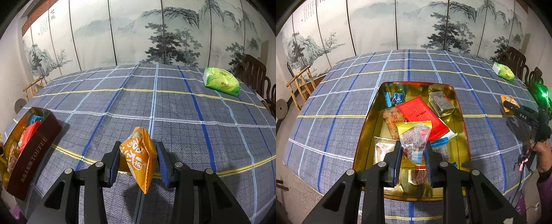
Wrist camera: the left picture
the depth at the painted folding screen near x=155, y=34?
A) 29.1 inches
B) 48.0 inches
A) 29.1 inches
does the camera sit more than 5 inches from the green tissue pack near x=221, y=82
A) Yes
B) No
A) Yes
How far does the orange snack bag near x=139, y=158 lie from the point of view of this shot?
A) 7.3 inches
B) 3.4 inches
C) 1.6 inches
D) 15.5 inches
B) 3.4 inches
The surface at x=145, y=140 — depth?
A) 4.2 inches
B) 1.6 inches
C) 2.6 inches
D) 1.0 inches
A) 4.2 inches
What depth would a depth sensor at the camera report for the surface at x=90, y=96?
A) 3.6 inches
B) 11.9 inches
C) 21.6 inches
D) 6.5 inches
B) 11.9 inches
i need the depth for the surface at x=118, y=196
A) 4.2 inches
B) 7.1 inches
A) 4.2 inches
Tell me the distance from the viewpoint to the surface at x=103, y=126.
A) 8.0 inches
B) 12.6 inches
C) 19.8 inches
A) 8.0 inches
